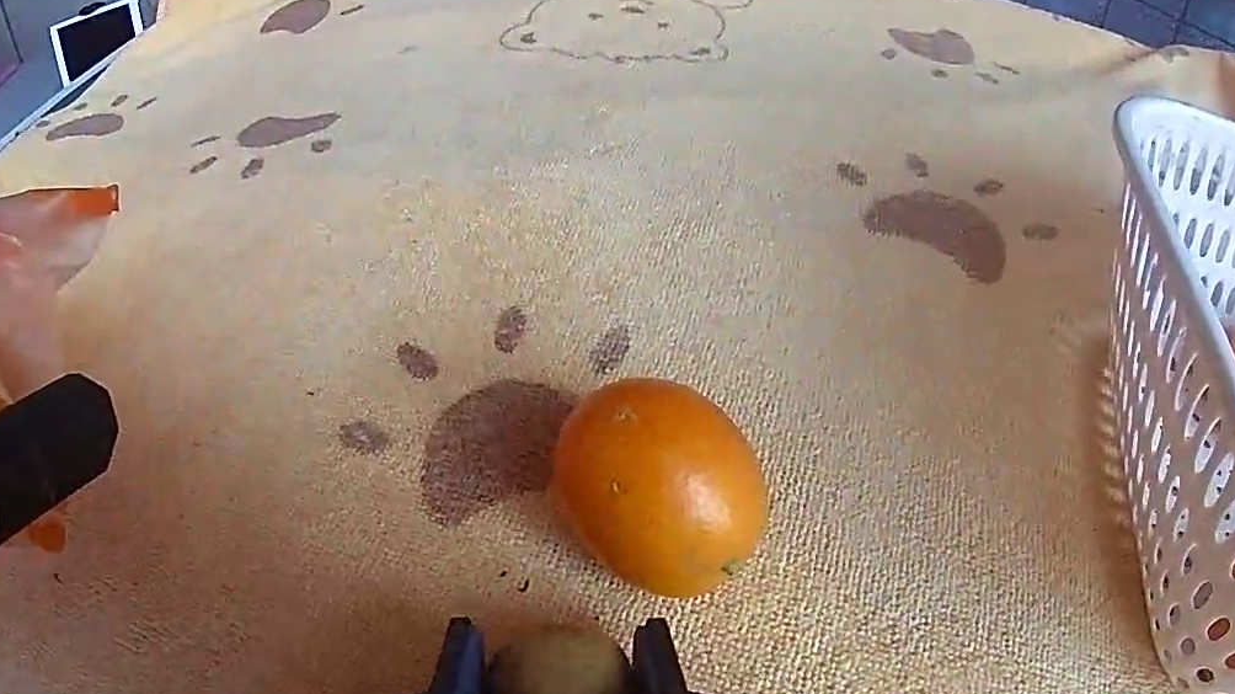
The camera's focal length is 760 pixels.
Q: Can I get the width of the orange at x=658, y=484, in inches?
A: 1.6 in
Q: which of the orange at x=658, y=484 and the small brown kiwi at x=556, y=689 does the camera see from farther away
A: The orange
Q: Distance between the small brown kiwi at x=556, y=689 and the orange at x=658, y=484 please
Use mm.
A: 40 mm
